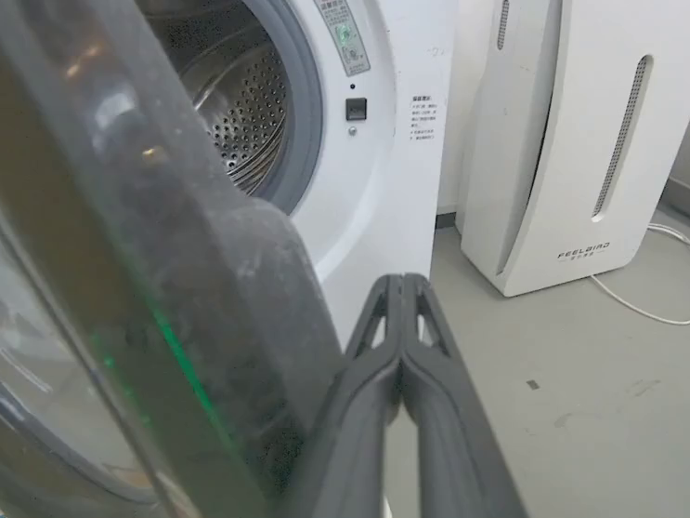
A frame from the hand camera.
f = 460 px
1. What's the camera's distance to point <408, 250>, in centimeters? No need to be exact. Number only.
54
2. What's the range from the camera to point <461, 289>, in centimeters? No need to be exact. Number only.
99
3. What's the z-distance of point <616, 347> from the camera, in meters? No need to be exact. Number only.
0.82
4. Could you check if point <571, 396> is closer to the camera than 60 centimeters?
No.
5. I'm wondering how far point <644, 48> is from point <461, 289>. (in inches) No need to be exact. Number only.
22
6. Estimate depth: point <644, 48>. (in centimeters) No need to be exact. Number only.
64
